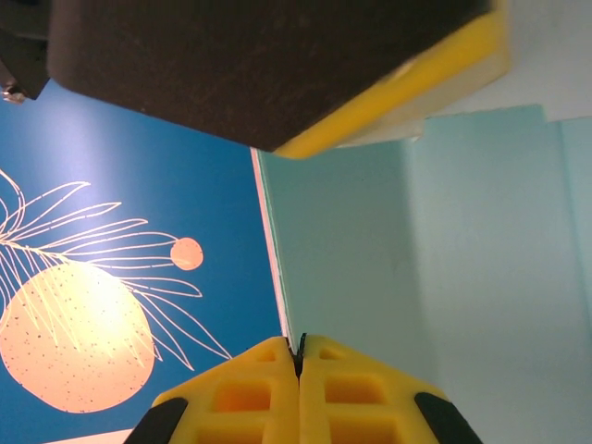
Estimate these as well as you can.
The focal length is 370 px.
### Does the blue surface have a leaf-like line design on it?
Yes, it has a leaf-like design drawn in thin pale lines.

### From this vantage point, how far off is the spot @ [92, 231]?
About 398 mm.

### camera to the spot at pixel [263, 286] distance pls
About 408 mm.

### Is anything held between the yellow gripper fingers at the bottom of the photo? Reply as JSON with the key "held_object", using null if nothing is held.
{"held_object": null}

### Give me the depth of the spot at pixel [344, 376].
About 71 mm.

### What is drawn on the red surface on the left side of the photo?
The surface is blue, with leafy line art and circles.

